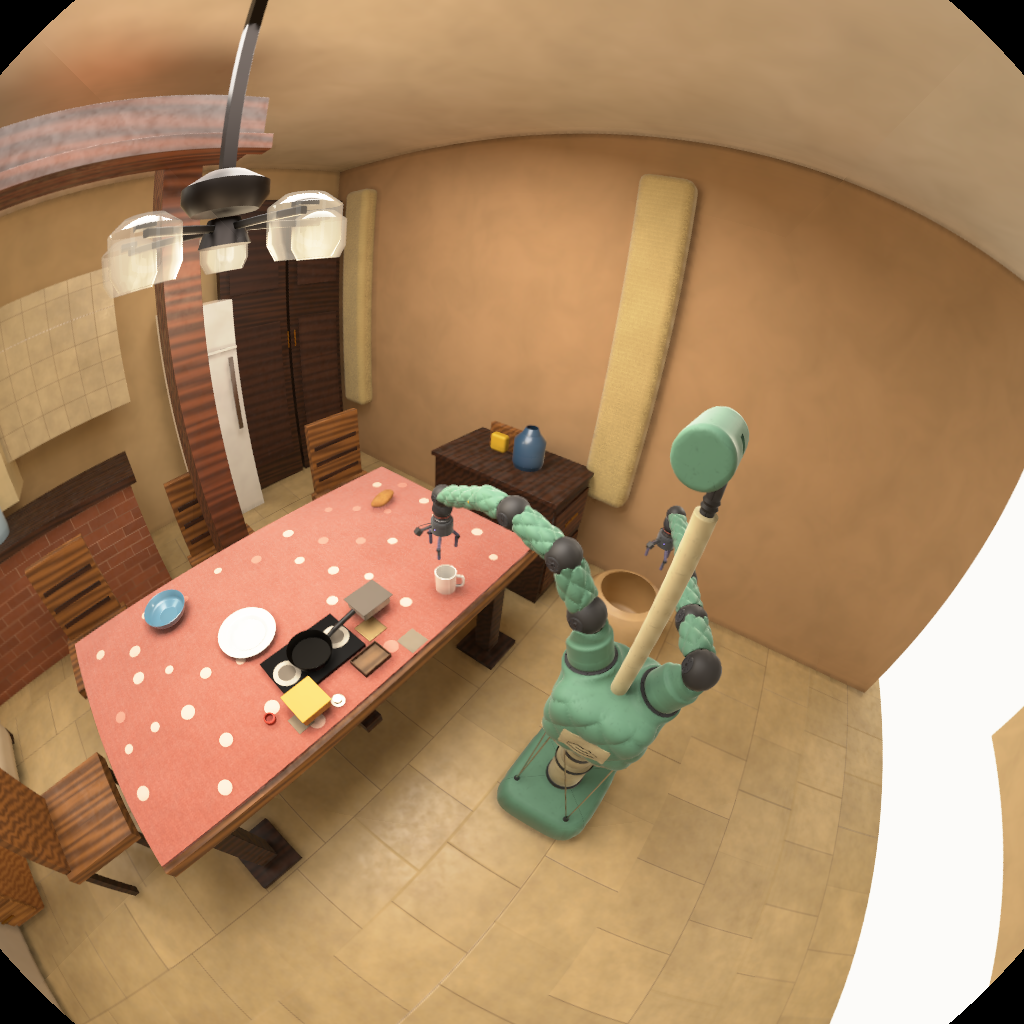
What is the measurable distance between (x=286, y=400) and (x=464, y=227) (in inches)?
86.80

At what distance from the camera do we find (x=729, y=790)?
1.624 meters

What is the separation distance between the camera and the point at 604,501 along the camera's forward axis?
2652 millimetres

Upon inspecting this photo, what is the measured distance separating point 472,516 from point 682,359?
149.2 centimetres

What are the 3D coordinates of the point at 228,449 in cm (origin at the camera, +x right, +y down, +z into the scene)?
(-233.5, -51.5, 275.2)

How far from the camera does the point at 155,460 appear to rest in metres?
2.519

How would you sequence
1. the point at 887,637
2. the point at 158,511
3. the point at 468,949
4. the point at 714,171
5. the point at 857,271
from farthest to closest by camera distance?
the point at 158,511 > the point at 887,637 > the point at 714,171 > the point at 857,271 > the point at 468,949

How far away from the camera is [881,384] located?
144.3 cm

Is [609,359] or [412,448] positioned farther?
[412,448]

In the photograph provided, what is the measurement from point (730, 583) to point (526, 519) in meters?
2.082

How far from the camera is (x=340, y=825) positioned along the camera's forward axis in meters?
1.358

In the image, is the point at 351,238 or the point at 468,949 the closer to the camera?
the point at 468,949

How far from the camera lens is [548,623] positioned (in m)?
2.580

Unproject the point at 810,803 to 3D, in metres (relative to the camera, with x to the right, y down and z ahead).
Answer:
(1.742, 1.701, 1.469)

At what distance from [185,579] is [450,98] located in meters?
2.734

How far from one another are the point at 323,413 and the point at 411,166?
8.173ft

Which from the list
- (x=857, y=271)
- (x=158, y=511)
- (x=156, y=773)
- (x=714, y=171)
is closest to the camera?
(x=156, y=773)

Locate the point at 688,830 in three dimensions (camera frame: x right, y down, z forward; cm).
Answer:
(88.5, 159.6, 145.6)

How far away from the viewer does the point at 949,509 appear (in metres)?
1.375

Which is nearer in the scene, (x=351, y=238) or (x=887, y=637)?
(x=887, y=637)

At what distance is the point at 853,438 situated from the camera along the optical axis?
1.660 metres

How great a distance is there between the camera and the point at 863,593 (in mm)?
1907

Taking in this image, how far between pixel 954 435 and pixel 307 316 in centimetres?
485.2
